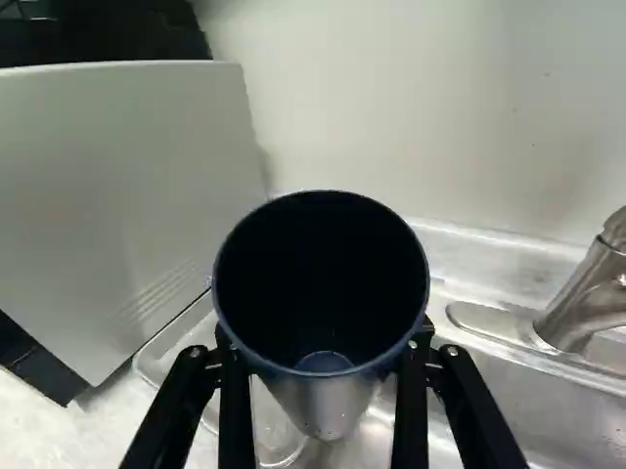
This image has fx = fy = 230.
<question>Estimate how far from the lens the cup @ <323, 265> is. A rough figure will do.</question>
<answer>~15 cm</answer>
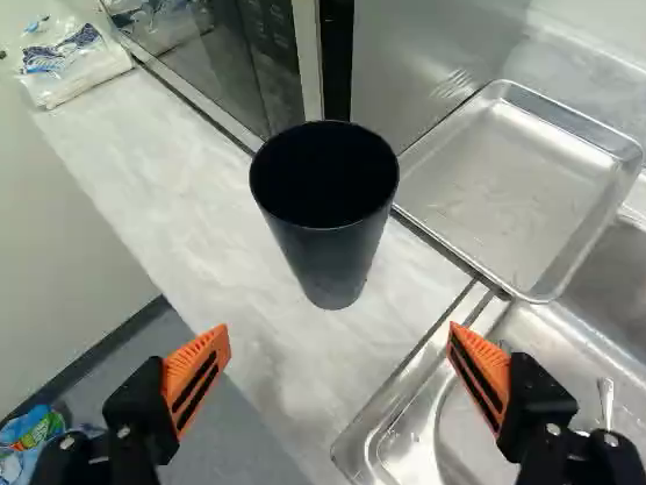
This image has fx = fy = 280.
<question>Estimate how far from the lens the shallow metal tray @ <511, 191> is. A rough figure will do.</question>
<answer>~36 cm</answer>
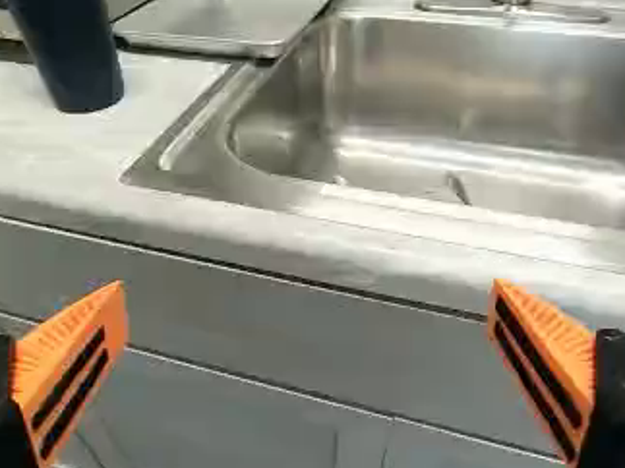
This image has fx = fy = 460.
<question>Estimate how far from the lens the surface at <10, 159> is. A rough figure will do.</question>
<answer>~39 cm</answer>
